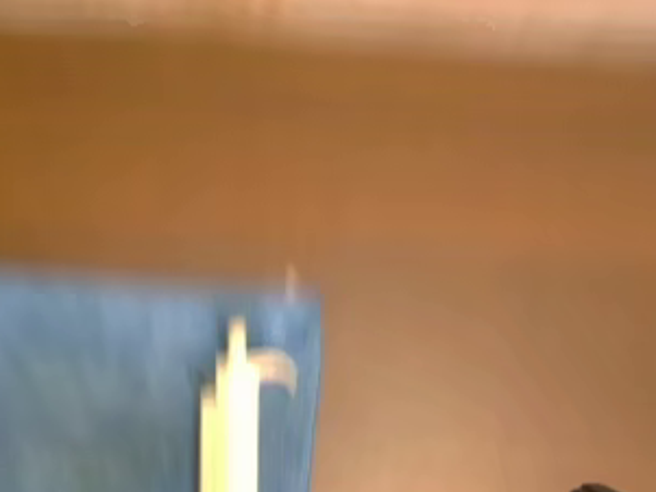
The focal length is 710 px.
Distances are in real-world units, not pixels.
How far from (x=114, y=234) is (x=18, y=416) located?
0.364 feet

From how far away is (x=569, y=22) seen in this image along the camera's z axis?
458 mm

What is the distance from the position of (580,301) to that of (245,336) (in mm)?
191

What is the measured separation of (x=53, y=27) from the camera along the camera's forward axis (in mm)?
396

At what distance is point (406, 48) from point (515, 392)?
20.7 centimetres

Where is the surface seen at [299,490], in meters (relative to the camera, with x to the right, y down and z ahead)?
(-0.016, 0.129, 0.370)

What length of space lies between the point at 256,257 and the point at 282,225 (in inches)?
0.95

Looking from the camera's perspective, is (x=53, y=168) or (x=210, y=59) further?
(x=210, y=59)

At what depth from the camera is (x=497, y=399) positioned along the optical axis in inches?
15.98

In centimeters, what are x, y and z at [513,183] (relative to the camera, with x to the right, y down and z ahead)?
(10.3, -3.5, 43.2)

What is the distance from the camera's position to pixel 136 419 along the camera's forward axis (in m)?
0.360

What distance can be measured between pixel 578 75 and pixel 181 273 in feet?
0.861

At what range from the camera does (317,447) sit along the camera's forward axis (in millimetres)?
380

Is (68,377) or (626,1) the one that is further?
(626,1)

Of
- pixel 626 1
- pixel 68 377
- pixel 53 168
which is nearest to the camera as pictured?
pixel 68 377

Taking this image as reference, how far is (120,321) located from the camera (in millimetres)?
368

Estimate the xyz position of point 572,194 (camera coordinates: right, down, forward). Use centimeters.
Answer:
(13.7, -2.9, 43.7)

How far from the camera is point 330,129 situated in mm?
417

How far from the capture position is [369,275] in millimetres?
405

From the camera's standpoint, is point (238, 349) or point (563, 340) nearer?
point (238, 349)

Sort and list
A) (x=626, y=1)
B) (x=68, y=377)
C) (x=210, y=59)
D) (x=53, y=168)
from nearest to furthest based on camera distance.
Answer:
1. (x=68, y=377)
2. (x=53, y=168)
3. (x=210, y=59)
4. (x=626, y=1)

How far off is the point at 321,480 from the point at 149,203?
6.98 inches

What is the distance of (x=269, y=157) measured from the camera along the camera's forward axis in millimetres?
406
